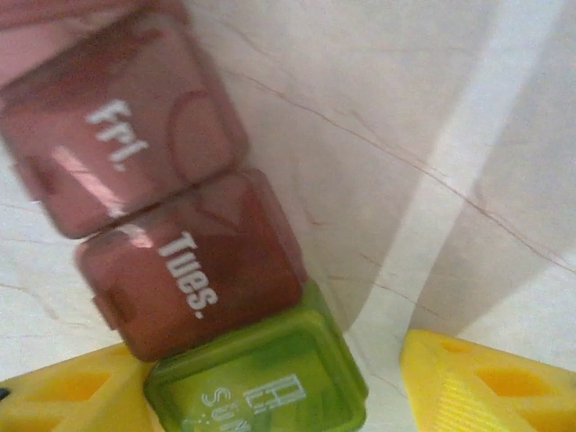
Can you measure the surface at (434, 392) to the surface at (391, 49)?
1. 0.015 m
2. 0.163 m
3. 0.034 m
4. 0.074 m
-> 4
How far from the camera would you say the surface at (103, 175) is?
1. 0.029 m
2. 0.066 m
3. 0.044 m
-> 2
Does the surface at (189, 161) lie beyond 0.03 m of the camera?
1. No
2. Yes
-> 2
From the surface at (553, 112), how far is the surface at (103, 175)?
1. 0.192 m
2. 0.023 m
3. 0.047 m
4. 0.095 m
-> 4
Does the surface at (424, 70) fall at a range of less than 0.1 m from the camera?
1. Yes
2. No
-> 1
Q: distance between the surface at (559, 107) and the surface at (189, 161)?
1. 0.079 m
2. 0.156 m
-> 1
